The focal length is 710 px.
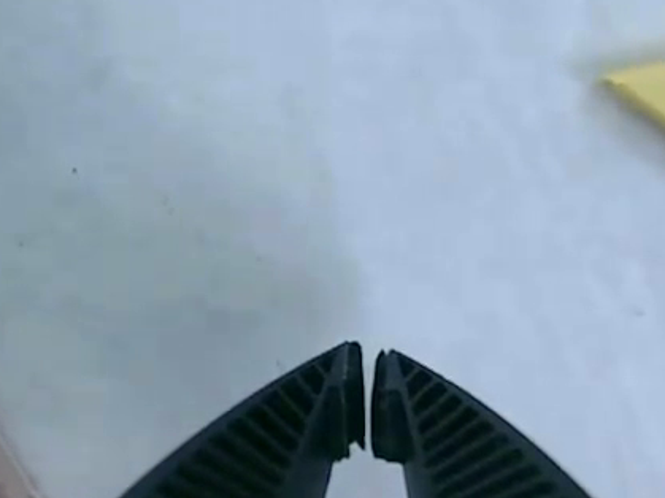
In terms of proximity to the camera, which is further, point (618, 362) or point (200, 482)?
point (618, 362)

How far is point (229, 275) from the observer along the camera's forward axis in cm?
14.3

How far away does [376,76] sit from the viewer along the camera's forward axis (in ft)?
0.412

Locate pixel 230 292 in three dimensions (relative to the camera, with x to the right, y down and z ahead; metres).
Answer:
(-0.020, 0.009, 0.144)

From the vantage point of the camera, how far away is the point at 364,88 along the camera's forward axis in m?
0.127

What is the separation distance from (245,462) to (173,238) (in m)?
0.057

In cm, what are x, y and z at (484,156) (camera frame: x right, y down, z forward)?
(2.7, -1.7, 12.7)

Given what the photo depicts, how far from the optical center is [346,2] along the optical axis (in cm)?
12.2

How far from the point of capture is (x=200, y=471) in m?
0.095

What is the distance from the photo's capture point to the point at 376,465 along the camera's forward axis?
0.500 ft

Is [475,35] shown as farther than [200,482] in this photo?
Yes

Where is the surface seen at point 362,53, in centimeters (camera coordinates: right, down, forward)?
(0.5, -3.4, 12.5)

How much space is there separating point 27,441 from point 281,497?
9.1cm

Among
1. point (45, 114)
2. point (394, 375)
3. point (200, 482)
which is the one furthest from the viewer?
point (45, 114)

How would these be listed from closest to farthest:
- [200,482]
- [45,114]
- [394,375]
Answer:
[200,482]
[394,375]
[45,114]

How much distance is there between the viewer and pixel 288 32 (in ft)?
0.412

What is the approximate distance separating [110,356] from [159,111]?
0.173ft

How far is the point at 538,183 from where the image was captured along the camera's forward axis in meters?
0.127

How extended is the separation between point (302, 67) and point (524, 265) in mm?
55

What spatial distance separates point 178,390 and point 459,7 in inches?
3.72

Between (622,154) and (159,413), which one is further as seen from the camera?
(159,413)

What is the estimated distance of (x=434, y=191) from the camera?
0.429 feet

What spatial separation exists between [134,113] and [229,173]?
0.78 inches
